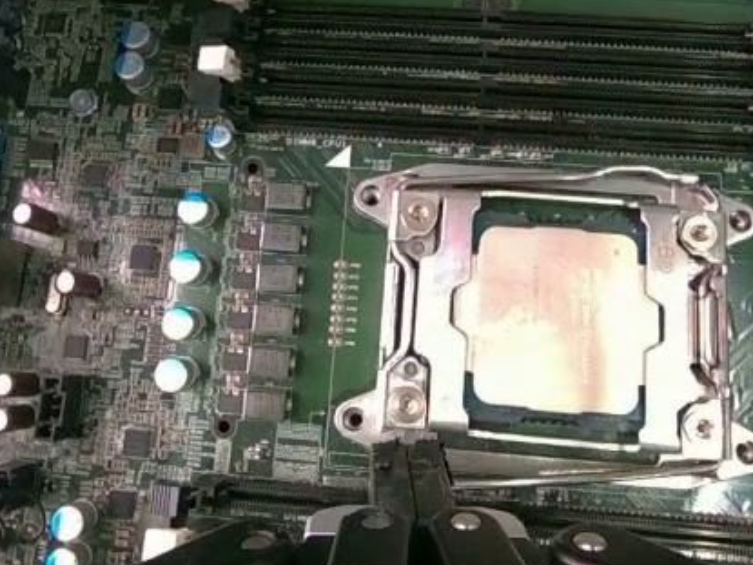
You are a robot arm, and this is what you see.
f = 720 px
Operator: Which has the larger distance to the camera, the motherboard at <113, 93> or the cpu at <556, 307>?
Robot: Farther: the motherboard
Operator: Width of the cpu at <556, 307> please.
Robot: 4.9 cm, roughly.
